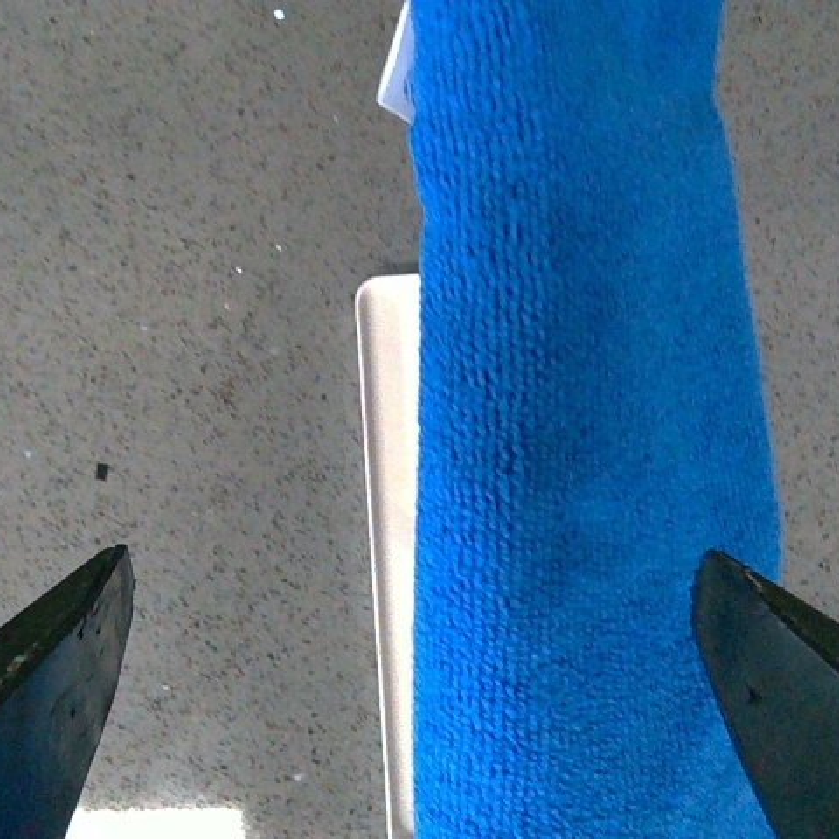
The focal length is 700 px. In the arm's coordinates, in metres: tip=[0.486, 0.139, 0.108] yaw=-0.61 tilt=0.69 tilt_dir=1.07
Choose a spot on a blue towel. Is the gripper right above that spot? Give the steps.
Blue towel: at (596, 444)
Spot straight below the gripper: (400, 569)
Gap right in the image ≈ 0.036 m
Gap up in the image ≈ 0.024 m
Image right, in the arm's axes = (cos(yaw), sin(yaw)) = (cos(-0.61), sin(-0.61)) = (0.820, -0.573)
Image up, in the arm's axes = (-sin(yaw), cos(yaw)) = (0.573, 0.820)
Move = gap right * image right + gap up * image up = 0.036 * (0.820, -0.573) + 0.024 * (0.573, 0.820) = (0.043, -0.001) m
Goal = tip + move = (0.486, 0.139) + (0.043, -0.001) = (0.529, 0.138) m
Length of the move = sqrt(0.043^2 + (-0.001)^2) = 0.043 m
Lined up (within 0.02 m)? 0.043 >= 0.02, so no
